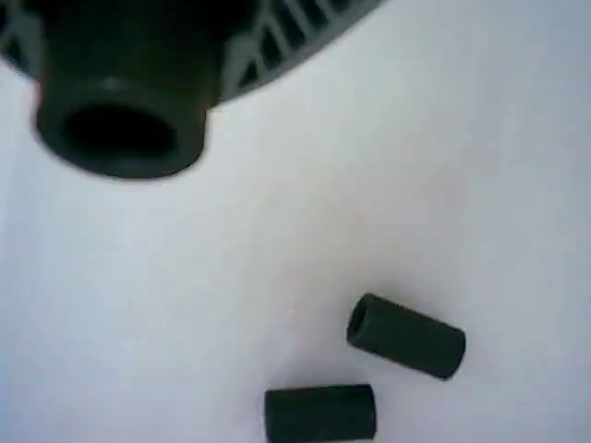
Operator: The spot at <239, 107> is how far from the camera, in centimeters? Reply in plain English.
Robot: The distance between the lens and the spot at <239, 107> is 32.9cm.
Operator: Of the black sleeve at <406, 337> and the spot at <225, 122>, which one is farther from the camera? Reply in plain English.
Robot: When the spot at <225, 122> and the black sleeve at <406, 337> are compared by camera distance, the farther is the spot at <225, 122>.
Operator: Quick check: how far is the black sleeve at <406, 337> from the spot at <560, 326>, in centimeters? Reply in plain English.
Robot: The estimated distance from the spot at <560, 326> to the black sleeve at <406, 337> is 12.4cm.
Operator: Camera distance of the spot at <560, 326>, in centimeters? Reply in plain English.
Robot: In camera coordinates, the spot at <560, 326> has a depth of 28.3cm.
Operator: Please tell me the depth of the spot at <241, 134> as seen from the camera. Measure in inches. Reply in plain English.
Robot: In camera coordinates, the spot at <241, 134> has a depth of 12.7in.
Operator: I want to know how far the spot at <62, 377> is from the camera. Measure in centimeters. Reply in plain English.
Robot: Looking through the camera, the spot at <62, 377> is about 27.9cm away.
